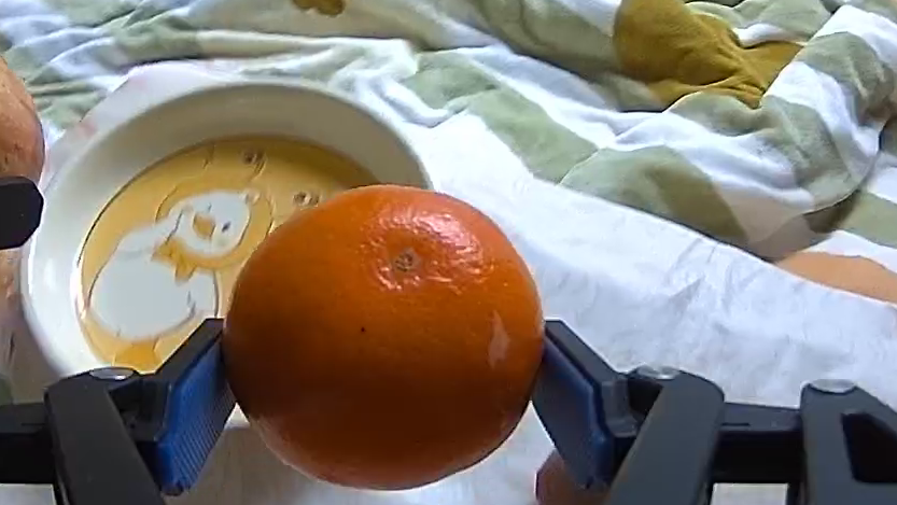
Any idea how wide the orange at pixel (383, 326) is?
That'd be about 49 millimeters.
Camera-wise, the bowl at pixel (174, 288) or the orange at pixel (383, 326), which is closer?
Should be the orange.
